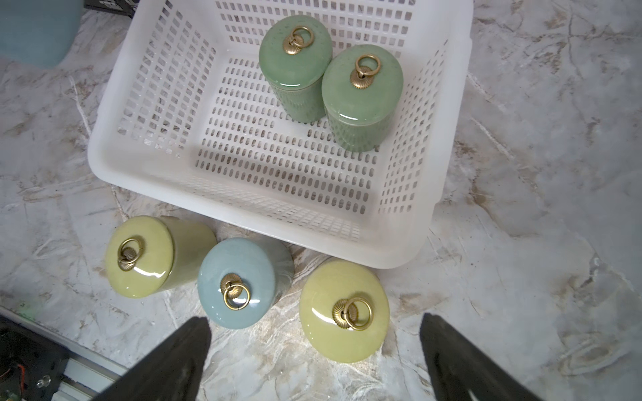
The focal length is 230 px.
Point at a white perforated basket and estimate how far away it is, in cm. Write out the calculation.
Pixel: (103, 146)
Opposite edges: (121, 47), (452, 142)
Apparent size = √((452 - 121)² + (142 - 47)²) = 344 px
Physical size ≈ 35.3 cm
Depth = focal length · physical size / apparent size = 230 · 35.3 / 344 = 23.6 cm
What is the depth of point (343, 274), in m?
0.198
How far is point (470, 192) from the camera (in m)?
0.277
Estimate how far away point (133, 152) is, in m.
0.259
